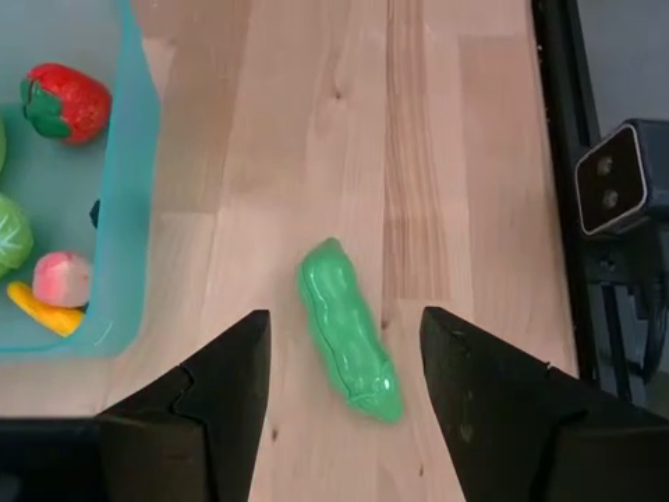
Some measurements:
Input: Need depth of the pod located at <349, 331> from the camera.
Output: approx. 0.197 metres
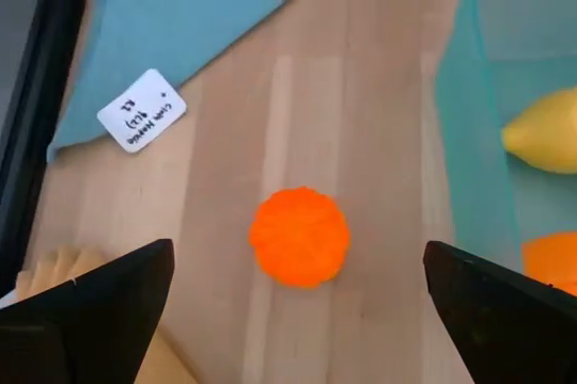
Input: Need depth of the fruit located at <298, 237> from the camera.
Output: approx. 0.164 metres
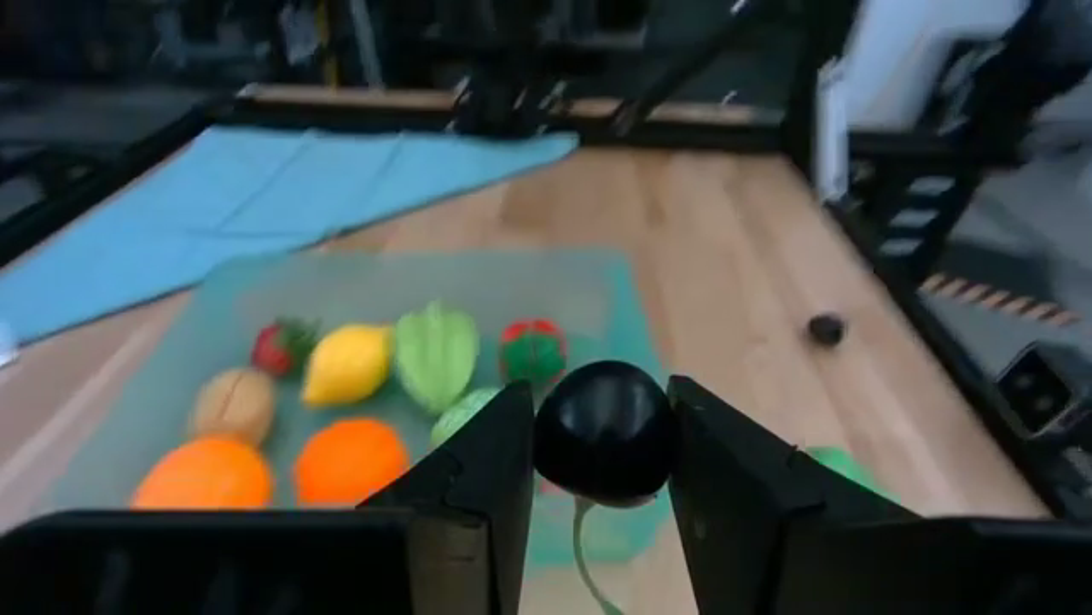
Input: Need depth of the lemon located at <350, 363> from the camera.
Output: approx. 0.317 metres
